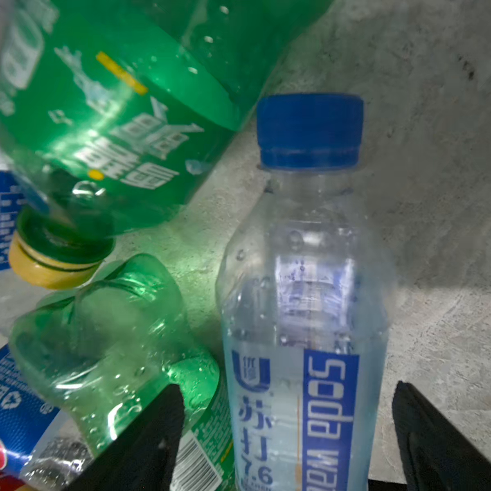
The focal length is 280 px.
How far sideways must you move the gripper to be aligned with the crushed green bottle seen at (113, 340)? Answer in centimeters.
Left 6.7 cm.

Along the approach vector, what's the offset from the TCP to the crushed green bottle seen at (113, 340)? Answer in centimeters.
2.0 cm.

